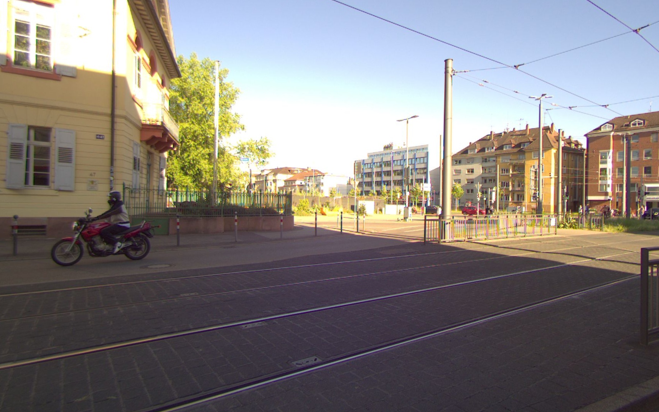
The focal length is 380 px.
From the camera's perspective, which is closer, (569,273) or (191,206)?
(569,273)

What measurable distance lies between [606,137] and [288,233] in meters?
87.0

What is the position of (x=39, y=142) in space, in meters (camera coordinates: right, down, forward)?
(-9.84, -2.06, 12.98)

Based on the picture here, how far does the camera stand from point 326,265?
26.6 feet

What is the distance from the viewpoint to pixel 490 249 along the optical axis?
432 inches

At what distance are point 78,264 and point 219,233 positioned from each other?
266 inches

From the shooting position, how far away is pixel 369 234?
15865 mm

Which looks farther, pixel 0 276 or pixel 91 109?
pixel 91 109

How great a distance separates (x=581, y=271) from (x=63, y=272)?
33.8ft

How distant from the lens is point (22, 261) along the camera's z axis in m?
8.84

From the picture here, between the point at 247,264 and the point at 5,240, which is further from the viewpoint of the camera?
the point at 5,240

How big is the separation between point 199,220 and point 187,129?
130 feet

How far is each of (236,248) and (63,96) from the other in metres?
8.24

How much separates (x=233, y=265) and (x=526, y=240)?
35.9 ft

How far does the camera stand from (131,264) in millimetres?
8627

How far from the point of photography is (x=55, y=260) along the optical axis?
8976mm

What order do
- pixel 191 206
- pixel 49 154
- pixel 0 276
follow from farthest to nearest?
pixel 191 206 > pixel 49 154 > pixel 0 276

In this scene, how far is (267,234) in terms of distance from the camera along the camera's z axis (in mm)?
15134

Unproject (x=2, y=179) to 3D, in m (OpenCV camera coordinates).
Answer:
(-10.54, -0.81, 12.37)

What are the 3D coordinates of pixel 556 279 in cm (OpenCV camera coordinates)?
(414, 129, 684)

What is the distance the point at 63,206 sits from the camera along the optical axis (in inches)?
520

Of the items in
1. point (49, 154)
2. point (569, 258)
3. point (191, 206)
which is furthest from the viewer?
point (191, 206)

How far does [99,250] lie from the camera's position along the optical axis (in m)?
9.07
